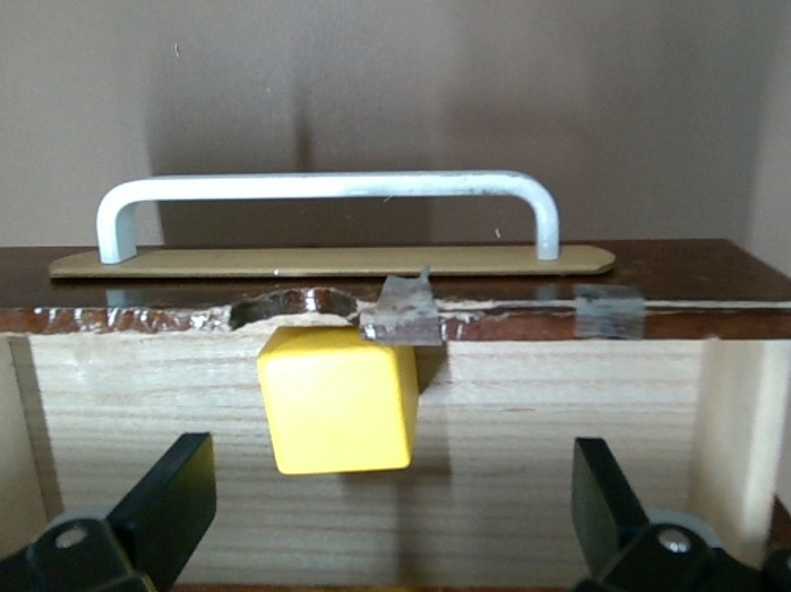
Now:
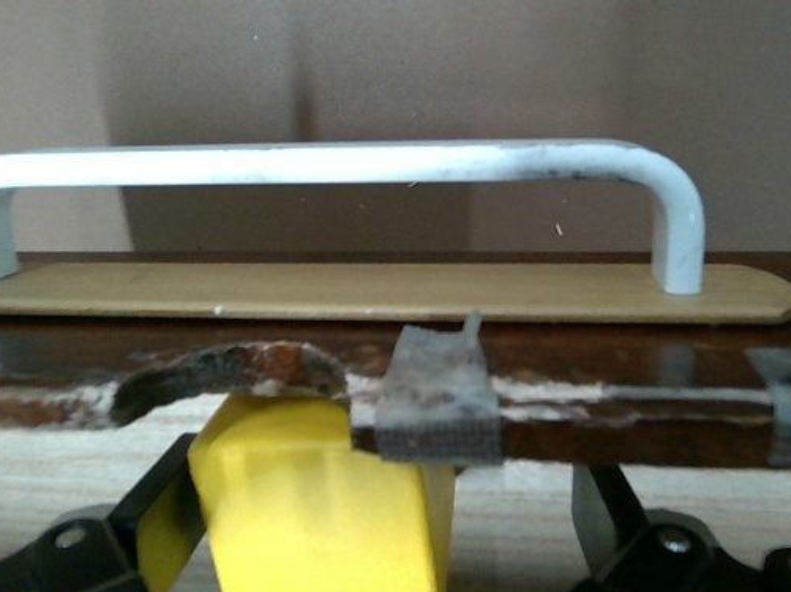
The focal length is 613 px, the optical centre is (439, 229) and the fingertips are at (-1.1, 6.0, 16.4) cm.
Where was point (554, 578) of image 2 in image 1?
[488, 467]
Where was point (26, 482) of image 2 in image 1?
[115, 410]
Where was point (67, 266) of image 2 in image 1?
[167, 251]
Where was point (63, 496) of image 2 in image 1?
[142, 420]
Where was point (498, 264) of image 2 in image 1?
[443, 246]
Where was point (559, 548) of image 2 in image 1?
[490, 444]
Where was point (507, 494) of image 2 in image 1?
[454, 407]
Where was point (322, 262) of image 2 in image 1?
[333, 247]
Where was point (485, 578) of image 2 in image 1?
[440, 469]
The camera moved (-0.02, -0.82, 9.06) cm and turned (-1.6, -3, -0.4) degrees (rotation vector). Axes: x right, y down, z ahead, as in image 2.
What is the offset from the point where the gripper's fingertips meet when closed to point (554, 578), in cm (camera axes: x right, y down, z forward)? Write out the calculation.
In image 1: (488, 467)
Lens distortion: small
Without the rotation = (488, 467) rotated by (1.6, 3, 0.4) degrees = (518, 449)
Parallax in y = 449 - 578 = -129 px
Pixels from centre = 449 - 229 = 220 px
Depth = (focal length * move down - pixels from centre * move ahead) / parallax = (613 * (-0.82) - 220 * 9.06) / (-129) = (-502.66 - 1993.2) / (-129) = -2495.86 / (-129) = 19.3 cm
Right of the camera = (x - centre x) * depth / focal length = (554 - 439) * 19.3 / 613 = 3.6 cm
Down from the camera = (y - centre y) * depth / focal length = (578 - 229) * 19.3 / 613 = 11.0 cm
From the fingertips = (right, down, depth) - fingertips = (3.6, 11.0, 19.3) - (-1.1, 6.0, 16.4) = (4.7, 5.0, 2.9) cm
If I closed now, would that point be between the fingertips? no
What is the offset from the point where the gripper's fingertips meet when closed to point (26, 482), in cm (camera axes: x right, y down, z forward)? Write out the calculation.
In image 1: (115, 410)
Lens distortion: small
Without the rotation = (115, 410) rotated by (1.6, 3, 0.4) degrees = (156, 385)
Parallax in x = 156 - 26 = 130 px
Pixels from centre = 156 - 439 = -283 px
Depth = (focal length * move right - pixels from centre * move ahead) / parallax = (613 * (-0.02) - (-283) * 9.06) / 130 = (-12.26 - (-2563.98)) / 130 = 2551.72 / 130 = 19.6 cm
Right of the camera ~ -13.4 cm
Down from the camera ~ 8.2 cm
From the fingertips = (right, down, depth) - fingertips = (-13.4, 8.2, 19.6) - (-1.1, 6.0, 16.4) = (-12.3, 2.2, 3.2) cm
If I closed now, would that point be between the fingertips? no
